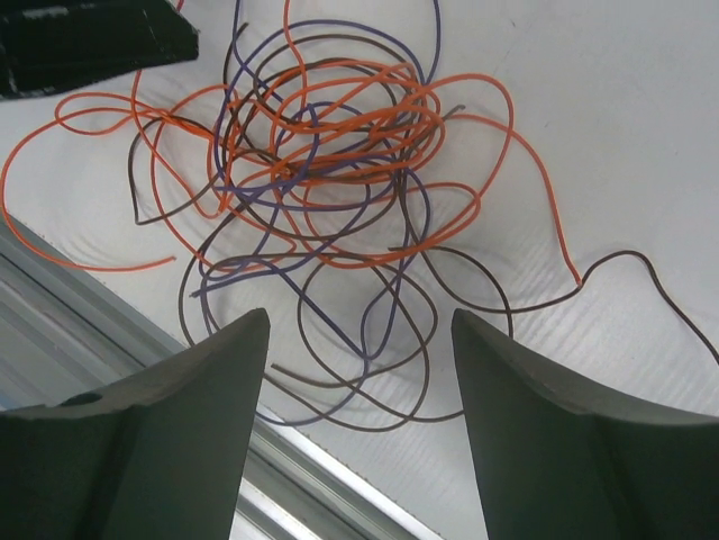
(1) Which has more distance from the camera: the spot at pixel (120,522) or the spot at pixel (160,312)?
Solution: The spot at pixel (160,312), it's more distant.
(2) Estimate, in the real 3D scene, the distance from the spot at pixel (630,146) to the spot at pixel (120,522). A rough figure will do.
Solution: I get 229 millimetres.
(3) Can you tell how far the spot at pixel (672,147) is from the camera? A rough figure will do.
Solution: Roughly 197 millimetres from the viewpoint.
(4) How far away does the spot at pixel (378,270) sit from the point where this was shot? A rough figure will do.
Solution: The depth is 222 millimetres.
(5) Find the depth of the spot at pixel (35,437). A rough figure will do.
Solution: 46 millimetres, roughly.
